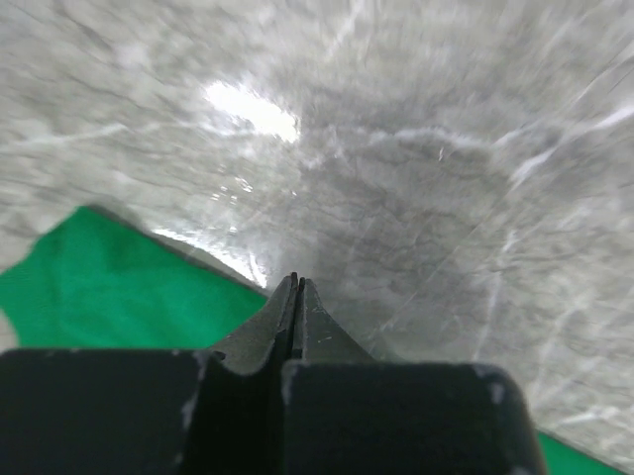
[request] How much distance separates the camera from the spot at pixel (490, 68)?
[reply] Estimated at 15.4 centimetres.
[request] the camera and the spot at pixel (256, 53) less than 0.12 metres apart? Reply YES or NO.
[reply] NO.
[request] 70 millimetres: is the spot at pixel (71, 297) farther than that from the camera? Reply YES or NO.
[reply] YES.
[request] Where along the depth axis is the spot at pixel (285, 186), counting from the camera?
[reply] Close to 16.8 centimetres.
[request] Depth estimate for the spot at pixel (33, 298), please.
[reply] 16.4 centimetres or so.
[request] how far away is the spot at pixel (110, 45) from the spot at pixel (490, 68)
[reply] That's roughly 15.4 centimetres.
